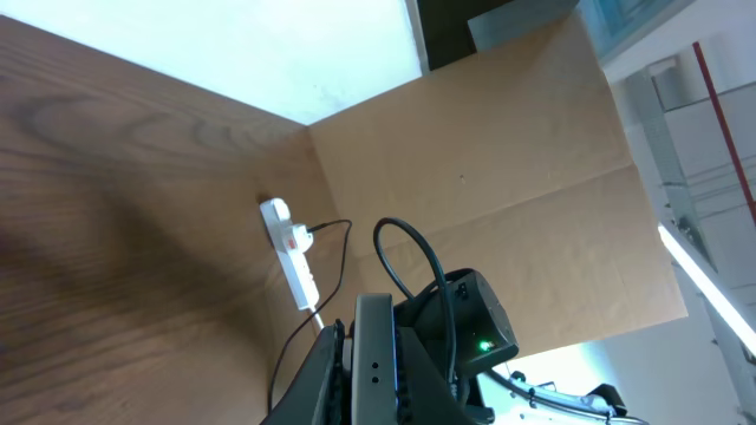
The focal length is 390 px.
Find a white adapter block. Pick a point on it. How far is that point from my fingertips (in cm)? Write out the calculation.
Where the fingertips would meet: pixel (377, 348), depth ~ 9.5 cm
White adapter block: pixel (289, 235), depth ~ 68.4 cm
Forward = object depth - fingertip depth = 68.4 - 9.5 = 58.9 cm
Right of the fingertips ~ -16.1 cm
Down from the fingertips ~ 0.6 cm
Total distance = sqrt(forward**2 + right**2 + down**2) = sqrt(58.9**2 + (-16.1)**2 + 0.6**2) = 61.1 cm
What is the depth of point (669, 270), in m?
0.96
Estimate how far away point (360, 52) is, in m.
0.75
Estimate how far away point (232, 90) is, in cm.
70.1
